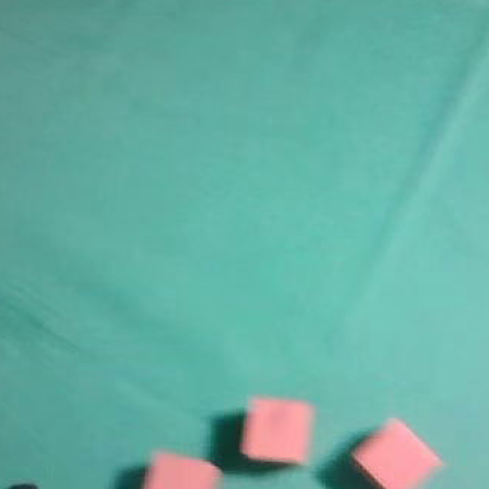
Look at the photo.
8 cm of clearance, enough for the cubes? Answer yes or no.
Yes.

